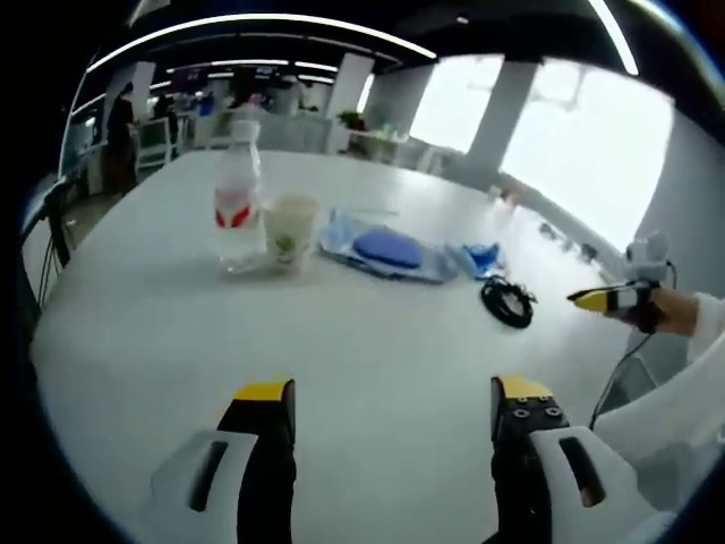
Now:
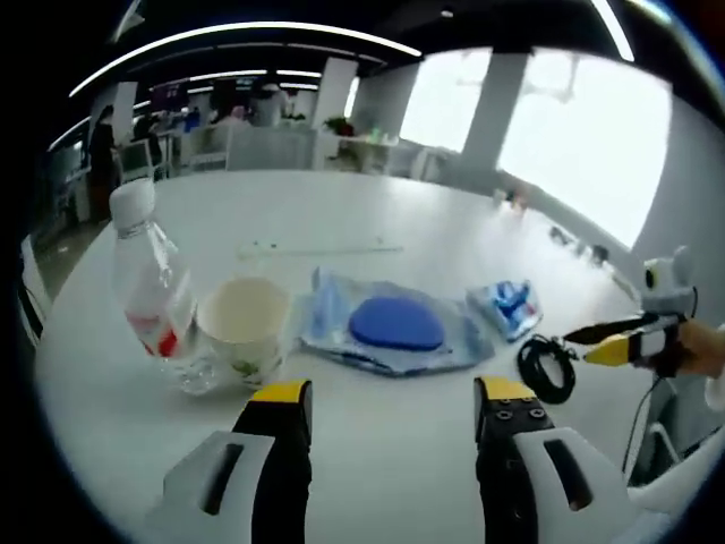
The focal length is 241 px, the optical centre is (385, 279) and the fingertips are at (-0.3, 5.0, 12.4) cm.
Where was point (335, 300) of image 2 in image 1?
[344, 231]
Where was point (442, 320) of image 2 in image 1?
[421, 251]
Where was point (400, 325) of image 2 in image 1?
[389, 249]
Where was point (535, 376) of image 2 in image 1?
[496, 305]
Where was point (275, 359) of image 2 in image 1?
[305, 243]
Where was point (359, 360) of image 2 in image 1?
[358, 263]
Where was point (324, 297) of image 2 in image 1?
[337, 229]
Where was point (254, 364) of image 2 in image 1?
[293, 239]
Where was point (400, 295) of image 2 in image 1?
[392, 233]
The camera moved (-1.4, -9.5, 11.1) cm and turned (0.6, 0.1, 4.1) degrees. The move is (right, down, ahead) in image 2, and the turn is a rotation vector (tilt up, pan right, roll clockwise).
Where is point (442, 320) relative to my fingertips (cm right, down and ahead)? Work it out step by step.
Match in image 1: (421, 251)
Lens distortion: small
Corrected for the turn = (421, 251) rotated by (-0.6, -0.1, -4.1) degrees = (419, 251)
Shift in y = 251 − 320 = -69 px
Pixels from centre = 251 − 279 = -28 px
Depth = (focal length × move down − pixels from centre × move ahead) ÷ shift = (241 × (-9.5) − (-28) × 11.1) ÷ (-69) = (-2289.5 − (-310.8)) ÷ (-69) = -1978.7 ÷ (-69) = 28.7 cm
Right of the camera ≈ 6.9 cm
Down from the camera ≈ 5.0 cm
From the fingertips = (right, down, depth) − fingertips = (6.9, 5.0, 28.7) − (-0.3, 5.0, 12.4) = (7.2, 0.0, 16.3) cm
Is that point where the fingertips would close? no
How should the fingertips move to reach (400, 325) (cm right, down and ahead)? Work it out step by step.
Match in image 1: (389, 249)
Lens distortion: small
Corrected for the turn = (389, 249) rotated by (-0.6, -0.1, -4.1) degrees = (387, 251)
Shift in y = 251 − 325 = -74 px
Pixels from centre = 251 − 279 = -28 px
Depth = (focal length × move down − pixels from centre × move ahead) ÷ shift = (241 × (-9.5) − (-28) × 11.1) ÷ (-74) = (-2289.5 − (-310.8)) ÷ (-74) = -1978.7 ÷ (-74) = 26.7 cm
Right of the camera ≈ 1.7 cm
Down from the camera ≈ 5.3 cm
From the fingertips = (right, down, depth) − fingertips = (1.7, 5.3, 26.7) − (-0.3, 5.0, 12.4) = (2.0, 0.3, 14.3) cm
Is that point where the fingertips would close? no
